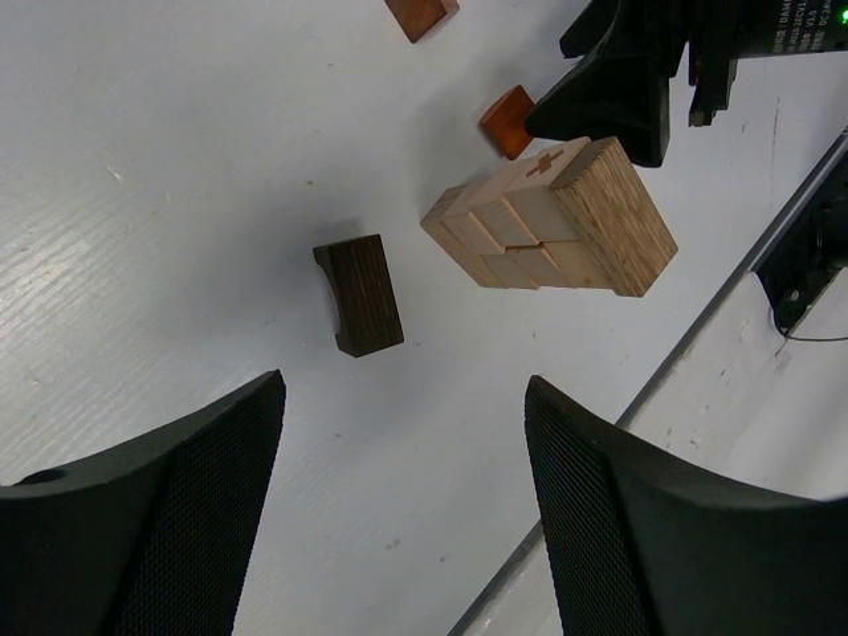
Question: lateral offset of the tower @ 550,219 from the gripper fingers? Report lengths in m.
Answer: right 0.059 metres

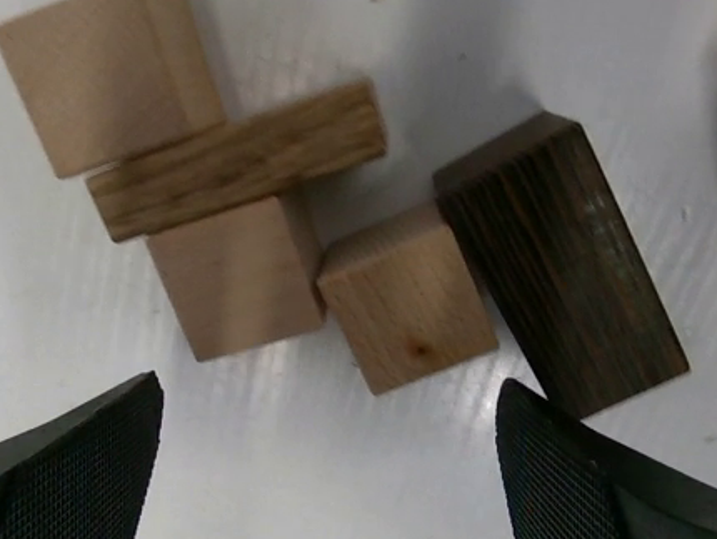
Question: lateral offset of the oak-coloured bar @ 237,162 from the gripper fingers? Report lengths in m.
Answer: left 0.016 metres

